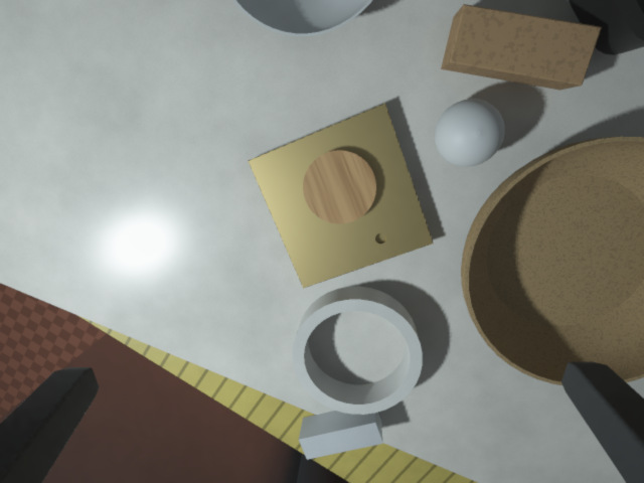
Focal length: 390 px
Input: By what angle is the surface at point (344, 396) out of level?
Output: 89 degrees
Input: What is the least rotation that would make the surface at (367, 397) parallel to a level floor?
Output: 89 degrees
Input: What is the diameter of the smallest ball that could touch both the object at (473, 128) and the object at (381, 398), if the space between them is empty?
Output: 4.0 inches
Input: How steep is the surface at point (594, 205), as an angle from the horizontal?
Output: 0 degrees
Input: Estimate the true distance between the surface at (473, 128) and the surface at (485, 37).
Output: 2.0 inches
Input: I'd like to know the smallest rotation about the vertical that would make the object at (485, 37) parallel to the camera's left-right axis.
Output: 10 degrees
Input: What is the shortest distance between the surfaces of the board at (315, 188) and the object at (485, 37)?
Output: 1.6 inches
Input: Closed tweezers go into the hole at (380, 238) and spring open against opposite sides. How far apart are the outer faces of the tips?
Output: 0.3 inches
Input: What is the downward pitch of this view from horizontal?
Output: 74 degrees
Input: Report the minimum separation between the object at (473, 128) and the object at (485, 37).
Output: 0.6 inches
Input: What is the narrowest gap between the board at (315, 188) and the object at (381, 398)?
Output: 0.5 inches
